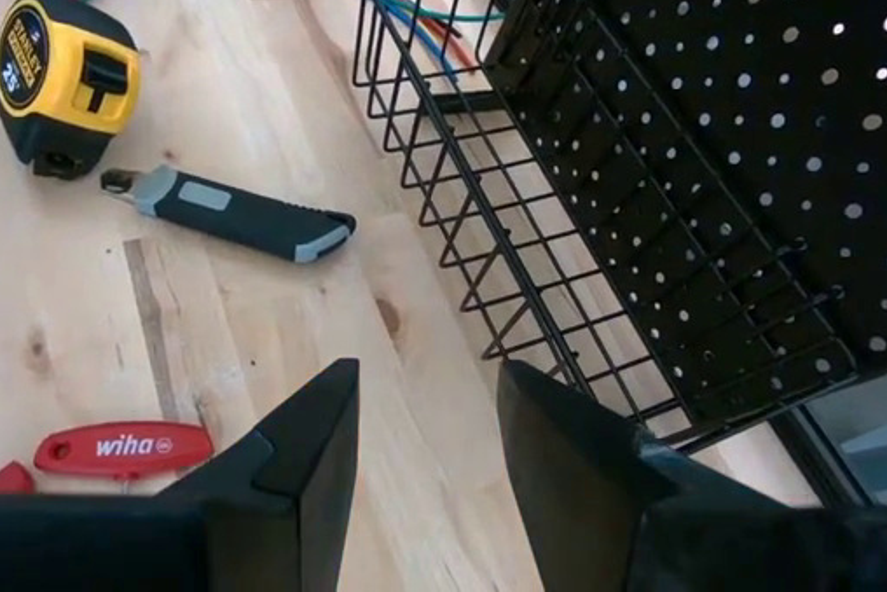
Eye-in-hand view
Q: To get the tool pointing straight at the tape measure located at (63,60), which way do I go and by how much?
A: left 170 mm, up 61 mm
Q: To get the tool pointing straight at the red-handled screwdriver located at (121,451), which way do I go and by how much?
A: left 128 mm, down 108 mm
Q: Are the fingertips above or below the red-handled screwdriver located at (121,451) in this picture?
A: above
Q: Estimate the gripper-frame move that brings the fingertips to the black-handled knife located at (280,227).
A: left 67 mm, down 31 mm, forward 222 mm
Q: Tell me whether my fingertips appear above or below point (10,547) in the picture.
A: above
